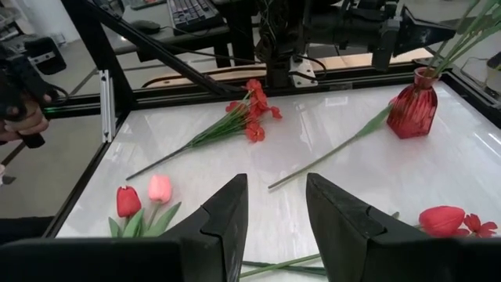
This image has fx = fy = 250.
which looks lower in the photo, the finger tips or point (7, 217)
point (7, 217)
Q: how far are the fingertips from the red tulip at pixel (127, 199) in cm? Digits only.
32.5
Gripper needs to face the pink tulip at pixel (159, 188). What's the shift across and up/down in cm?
15.5 left, 14.3 down
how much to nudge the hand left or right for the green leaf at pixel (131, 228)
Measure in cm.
17.8 left
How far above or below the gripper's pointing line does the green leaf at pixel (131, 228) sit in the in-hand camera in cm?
17.2 down
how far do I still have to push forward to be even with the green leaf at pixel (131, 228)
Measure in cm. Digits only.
18.1
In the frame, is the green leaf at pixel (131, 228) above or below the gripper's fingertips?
below
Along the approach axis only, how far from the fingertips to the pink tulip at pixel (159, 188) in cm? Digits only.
23.6
